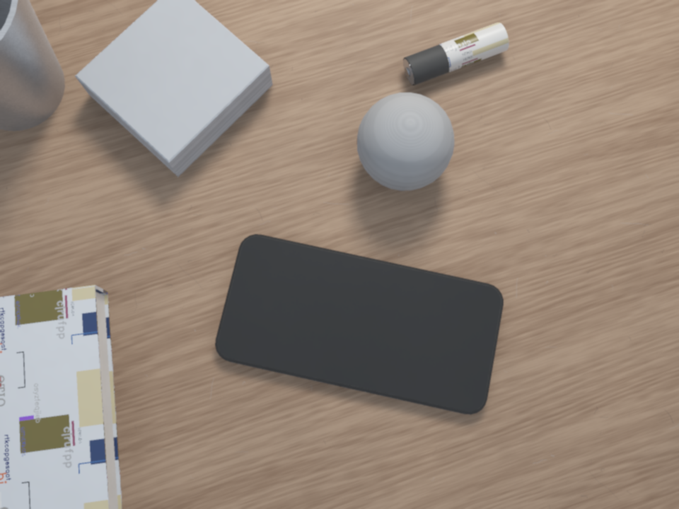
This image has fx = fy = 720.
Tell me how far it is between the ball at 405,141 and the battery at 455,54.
89 millimetres.

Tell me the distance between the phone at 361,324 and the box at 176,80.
181 millimetres.

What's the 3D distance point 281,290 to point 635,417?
218 millimetres.

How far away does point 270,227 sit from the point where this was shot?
439 millimetres.

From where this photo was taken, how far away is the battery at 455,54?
446 millimetres.

